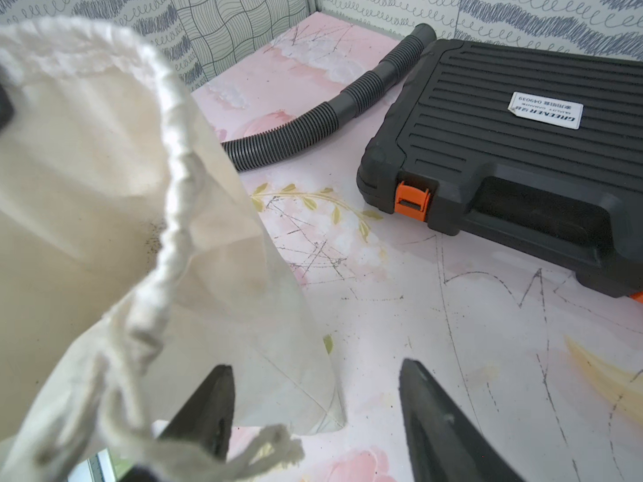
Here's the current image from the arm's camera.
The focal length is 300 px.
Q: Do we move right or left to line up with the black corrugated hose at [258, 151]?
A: Left
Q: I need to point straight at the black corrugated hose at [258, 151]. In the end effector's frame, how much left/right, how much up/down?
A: Left: 9 cm, down: 4 cm
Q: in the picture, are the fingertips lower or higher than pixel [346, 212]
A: Lower
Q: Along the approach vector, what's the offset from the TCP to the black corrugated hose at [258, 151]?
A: Roughly 37 cm
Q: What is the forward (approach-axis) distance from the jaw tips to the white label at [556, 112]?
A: Roughly 28 cm
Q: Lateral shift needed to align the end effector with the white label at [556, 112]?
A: Right: 27 cm
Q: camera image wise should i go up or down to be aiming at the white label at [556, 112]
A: Up
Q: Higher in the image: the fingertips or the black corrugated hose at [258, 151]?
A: The black corrugated hose at [258, 151]
